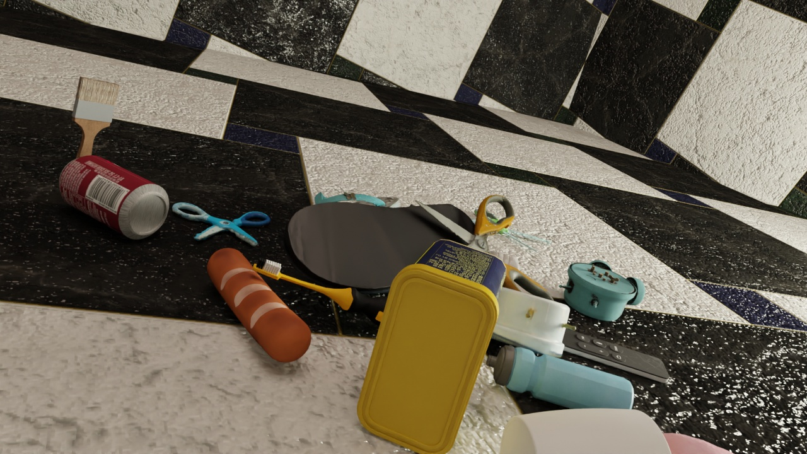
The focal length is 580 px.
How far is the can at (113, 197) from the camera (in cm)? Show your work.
Edges: (61, 171), (164, 222)
Actual size parallel to the image plane: about 12.6 cm
Apparent size = sqrt((164 - 61)^2 + (222 - 171)^2) = 115 px
Distance = focal length * actual size / apparent size = 580 * 12.6 / 115 = 63.5 cm
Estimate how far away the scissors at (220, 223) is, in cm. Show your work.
Edges: (171, 208), (270, 221)
Actual size parallel to the image plane: about 12.3 cm
Apparent size = sqrt((270 - 171)^2 + (221 - 208)^2) = 100 px
Distance = focal length * actual size / apparent size = 580 * 12.3 / 100 = 71.3 cm
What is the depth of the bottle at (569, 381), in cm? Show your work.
Edges: (486, 360), (633, 404)
Actual size parallel to the image plane: about 13.9 cm
Apparent size = sqrt((633 - 486)^2 + (404 - 360)^2) = 153 px
Distance = focal length * actual size / apparent size = 580 * 13.9 / 153 = 52.7 cm
